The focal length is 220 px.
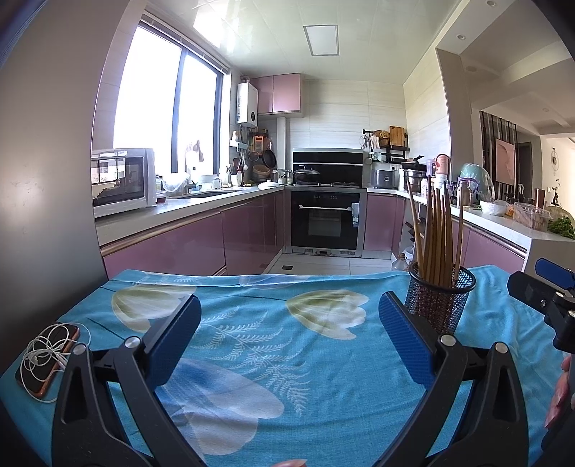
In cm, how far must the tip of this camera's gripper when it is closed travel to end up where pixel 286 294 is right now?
23.5

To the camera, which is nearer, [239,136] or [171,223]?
[171,223]

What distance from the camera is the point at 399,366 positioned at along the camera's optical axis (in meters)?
0.19

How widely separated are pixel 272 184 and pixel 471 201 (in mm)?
1814

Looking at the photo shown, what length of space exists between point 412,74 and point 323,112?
1.31 metres

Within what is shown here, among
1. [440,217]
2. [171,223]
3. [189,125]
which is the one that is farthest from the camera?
[189,125]

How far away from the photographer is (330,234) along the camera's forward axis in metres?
2.44

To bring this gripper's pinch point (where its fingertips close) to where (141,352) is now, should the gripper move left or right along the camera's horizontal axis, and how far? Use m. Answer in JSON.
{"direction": "left", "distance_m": 0.054}

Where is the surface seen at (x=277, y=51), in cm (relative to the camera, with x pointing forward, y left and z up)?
(175.8, 12.1, 190.3)

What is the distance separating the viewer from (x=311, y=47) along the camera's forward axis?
1.66 metres

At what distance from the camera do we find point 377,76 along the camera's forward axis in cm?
214.0

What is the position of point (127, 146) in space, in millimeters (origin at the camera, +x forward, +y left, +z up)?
(1056, 1037, 548)

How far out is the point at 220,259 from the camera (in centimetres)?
114.3

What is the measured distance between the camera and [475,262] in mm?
713

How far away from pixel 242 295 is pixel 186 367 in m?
0.17

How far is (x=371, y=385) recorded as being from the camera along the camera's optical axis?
0.17 metres

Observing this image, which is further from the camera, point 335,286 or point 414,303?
point 335,286

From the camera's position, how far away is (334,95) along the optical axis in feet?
8.20

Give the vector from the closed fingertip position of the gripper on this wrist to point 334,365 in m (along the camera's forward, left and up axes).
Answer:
(0.079, -0.050, -0.112)

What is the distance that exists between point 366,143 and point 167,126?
2.29m

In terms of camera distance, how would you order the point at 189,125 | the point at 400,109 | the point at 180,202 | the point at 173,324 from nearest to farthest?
the point at 173,324 → the point at 180,202 → the point at 189,125 → the point at 400,109

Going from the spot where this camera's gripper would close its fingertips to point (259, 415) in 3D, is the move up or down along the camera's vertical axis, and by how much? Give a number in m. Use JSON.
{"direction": "down", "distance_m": 0.127}

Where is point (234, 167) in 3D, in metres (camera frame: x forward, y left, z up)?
(2.216, 0.579, 0.686)

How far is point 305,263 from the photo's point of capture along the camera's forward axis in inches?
91.68

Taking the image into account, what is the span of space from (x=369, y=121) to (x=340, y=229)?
1505 millimetres

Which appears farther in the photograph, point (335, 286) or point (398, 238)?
point (398, 238)

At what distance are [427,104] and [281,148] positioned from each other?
1890mm
